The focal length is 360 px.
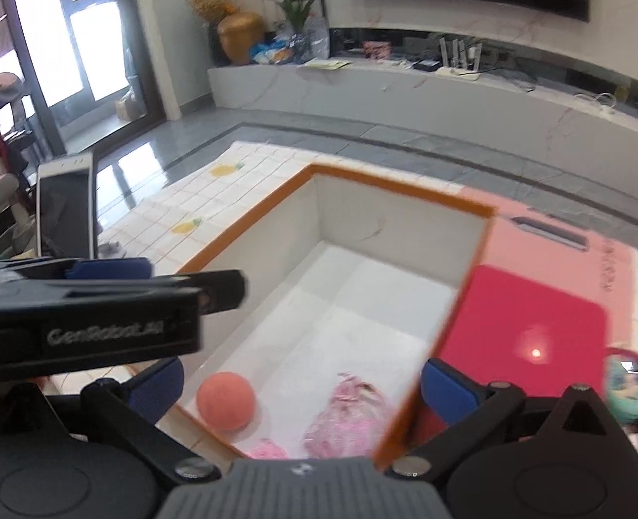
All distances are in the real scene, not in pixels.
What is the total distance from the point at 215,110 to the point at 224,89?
6.65 inches

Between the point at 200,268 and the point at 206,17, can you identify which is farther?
the point at 206,17

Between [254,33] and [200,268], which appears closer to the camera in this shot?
[200,268]

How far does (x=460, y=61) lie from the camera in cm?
147.9

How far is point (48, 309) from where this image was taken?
74mm

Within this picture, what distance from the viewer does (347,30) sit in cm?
176.8

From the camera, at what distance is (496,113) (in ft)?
4.536

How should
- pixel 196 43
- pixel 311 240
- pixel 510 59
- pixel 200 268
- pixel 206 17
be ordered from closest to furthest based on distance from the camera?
pixel 200 268
pixel 311 240
pixel 510 59
pixel 206 17
pixel 196 43

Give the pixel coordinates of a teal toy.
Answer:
(630, 391)

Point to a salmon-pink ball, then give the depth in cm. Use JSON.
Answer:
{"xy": [225, 401], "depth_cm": 28.6}

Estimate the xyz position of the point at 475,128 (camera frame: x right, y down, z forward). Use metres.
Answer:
(0.703, -0.587, 1.489)

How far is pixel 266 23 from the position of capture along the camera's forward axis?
1973 millimetres

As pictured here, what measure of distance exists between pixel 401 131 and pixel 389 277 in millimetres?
1460

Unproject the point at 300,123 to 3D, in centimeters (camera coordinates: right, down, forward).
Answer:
(-9.5, -73.0, 190.0)

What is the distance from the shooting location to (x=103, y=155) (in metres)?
2.106

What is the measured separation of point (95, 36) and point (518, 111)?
2.650 m

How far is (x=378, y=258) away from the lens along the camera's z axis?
17.22 inches

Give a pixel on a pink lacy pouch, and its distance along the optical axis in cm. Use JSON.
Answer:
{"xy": [349, 421], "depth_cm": 26.8}

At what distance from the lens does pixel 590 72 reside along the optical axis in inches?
46.23

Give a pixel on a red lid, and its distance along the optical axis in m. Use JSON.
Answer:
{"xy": [527, 327], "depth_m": 0.216}

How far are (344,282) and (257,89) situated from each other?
6.526ft
